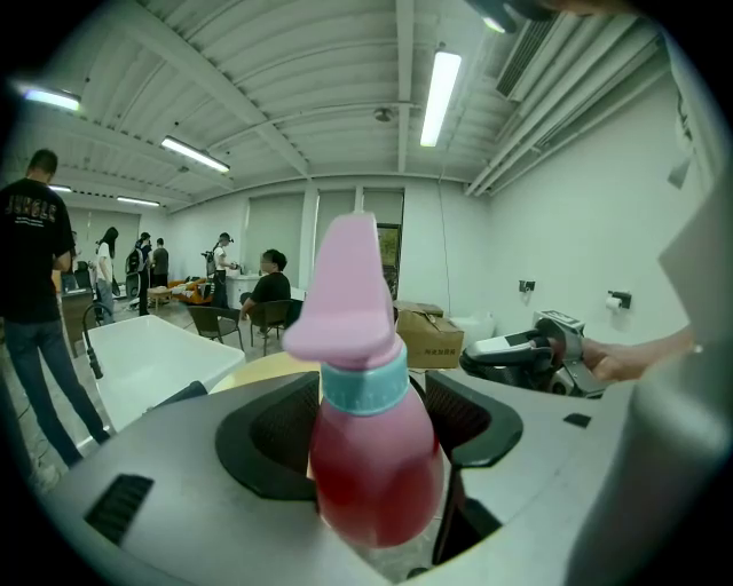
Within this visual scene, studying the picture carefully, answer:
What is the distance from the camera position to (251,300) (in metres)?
1.508

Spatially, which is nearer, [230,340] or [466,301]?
[230,340]

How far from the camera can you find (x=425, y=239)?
9.020 ft

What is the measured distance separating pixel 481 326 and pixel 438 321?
64.3 cm

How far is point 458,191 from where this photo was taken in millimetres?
2563

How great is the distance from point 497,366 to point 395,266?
9.795 feet

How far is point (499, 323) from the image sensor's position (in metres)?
2.136

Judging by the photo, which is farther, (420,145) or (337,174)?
(337,174)

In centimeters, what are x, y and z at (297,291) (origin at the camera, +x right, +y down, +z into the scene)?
(-111.7, 0.3, 255.0)

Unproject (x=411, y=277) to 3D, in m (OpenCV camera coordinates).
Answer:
(0.710, -0.229, 2.849)

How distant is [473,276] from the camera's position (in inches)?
104.82

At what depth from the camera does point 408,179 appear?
2.657 metres

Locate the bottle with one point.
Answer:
(373, 459)

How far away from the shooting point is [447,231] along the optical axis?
8.777 ft

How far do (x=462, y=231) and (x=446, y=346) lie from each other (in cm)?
198.0

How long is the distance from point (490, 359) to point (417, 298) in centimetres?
279.0

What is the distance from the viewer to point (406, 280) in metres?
2.867
